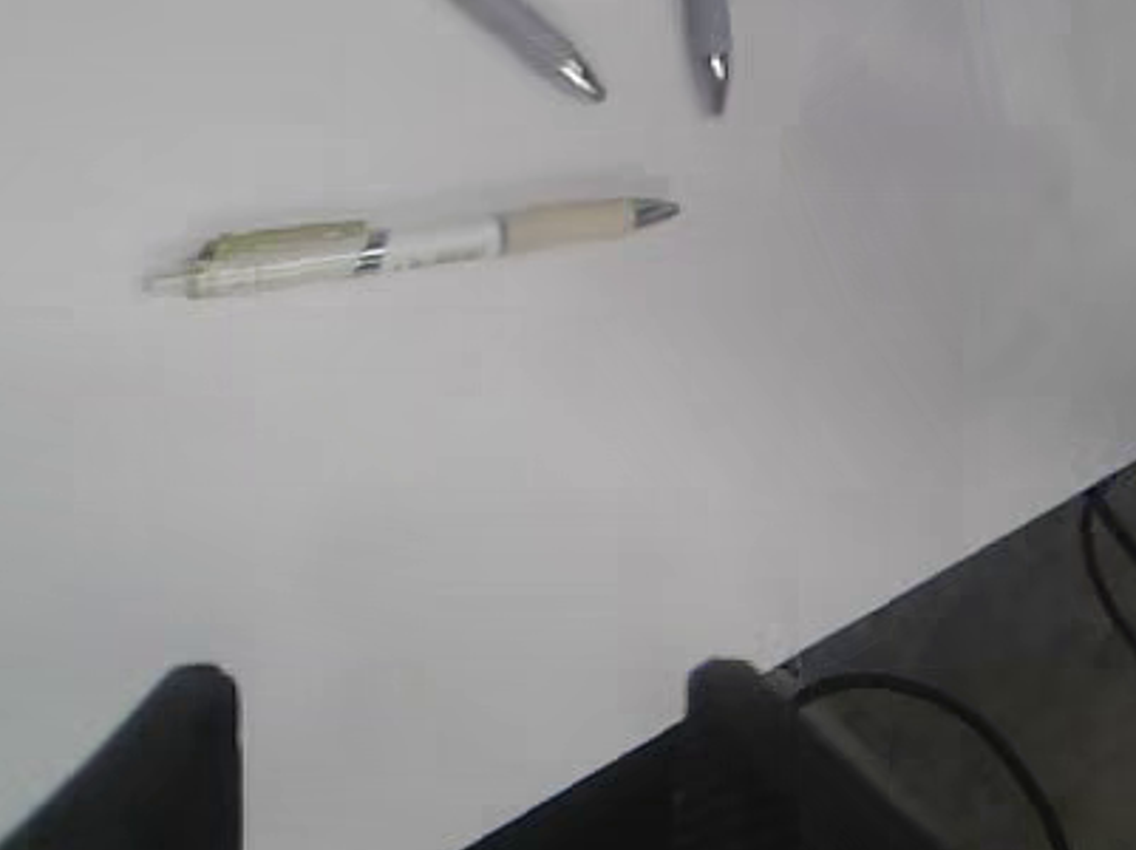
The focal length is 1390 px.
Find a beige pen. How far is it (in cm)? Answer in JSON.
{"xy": [270, 259], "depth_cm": 35.9}
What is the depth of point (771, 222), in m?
0.410
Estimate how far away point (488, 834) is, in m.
0.390
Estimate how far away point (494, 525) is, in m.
0.386
